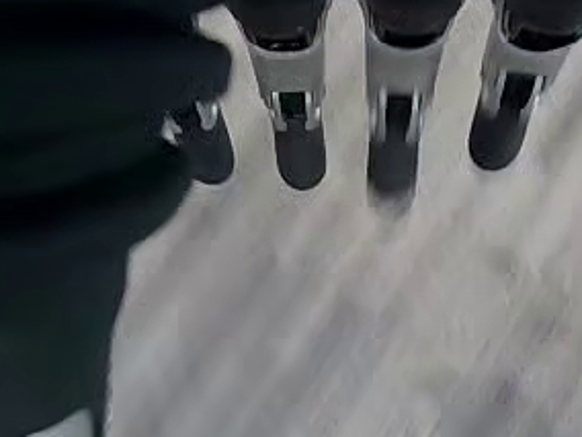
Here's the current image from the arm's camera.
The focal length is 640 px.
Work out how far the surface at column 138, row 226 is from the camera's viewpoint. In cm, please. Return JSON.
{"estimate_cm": 6.6}

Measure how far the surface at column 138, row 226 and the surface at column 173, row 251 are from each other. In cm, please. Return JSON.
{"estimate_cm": 58.3}

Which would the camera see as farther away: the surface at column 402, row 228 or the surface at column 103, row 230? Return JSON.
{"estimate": "surface at column 402, row 228"}

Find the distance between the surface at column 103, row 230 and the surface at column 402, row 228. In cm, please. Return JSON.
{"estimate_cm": 57.2}

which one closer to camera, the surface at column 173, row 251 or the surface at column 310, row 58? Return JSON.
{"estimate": "surface at column 310, row 58"}

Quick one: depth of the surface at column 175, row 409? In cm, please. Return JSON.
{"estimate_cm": 59.6}

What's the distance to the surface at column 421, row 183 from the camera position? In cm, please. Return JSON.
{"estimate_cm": 62.7}

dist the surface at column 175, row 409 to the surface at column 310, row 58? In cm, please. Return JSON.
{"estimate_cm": 49.9}

